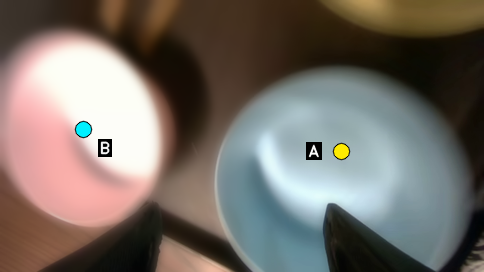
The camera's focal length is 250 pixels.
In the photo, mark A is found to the right of the gripper.
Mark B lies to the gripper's left.
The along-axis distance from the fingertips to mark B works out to 12.0 cm.
